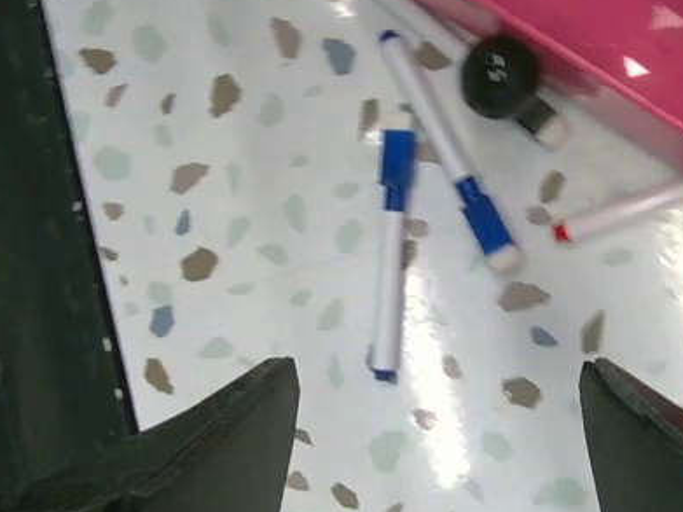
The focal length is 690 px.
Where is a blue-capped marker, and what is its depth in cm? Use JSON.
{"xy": [503, 256], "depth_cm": 27.4}
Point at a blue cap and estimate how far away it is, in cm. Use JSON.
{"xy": [399, 142], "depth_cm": 28.1}
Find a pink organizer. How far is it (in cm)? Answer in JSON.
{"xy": [669, 2], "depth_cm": 25.7}
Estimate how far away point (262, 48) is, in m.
0.305
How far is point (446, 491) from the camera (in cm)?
29.1
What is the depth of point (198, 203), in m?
0.313
